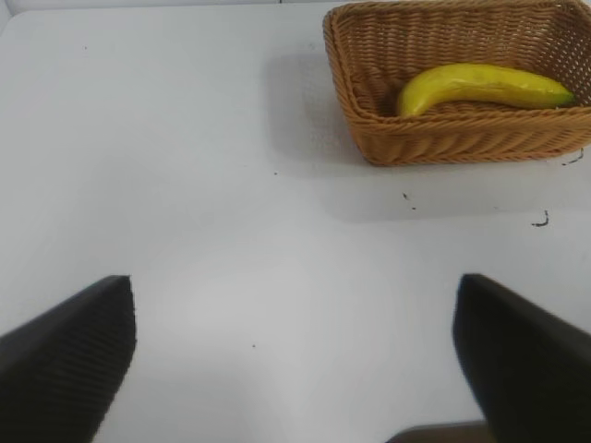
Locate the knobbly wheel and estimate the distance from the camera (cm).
no knobbly wheel visible
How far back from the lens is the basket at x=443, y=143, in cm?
43.9 cm
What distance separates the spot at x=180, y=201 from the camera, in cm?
45.1 cm
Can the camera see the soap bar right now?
no
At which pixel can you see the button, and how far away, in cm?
not in the image
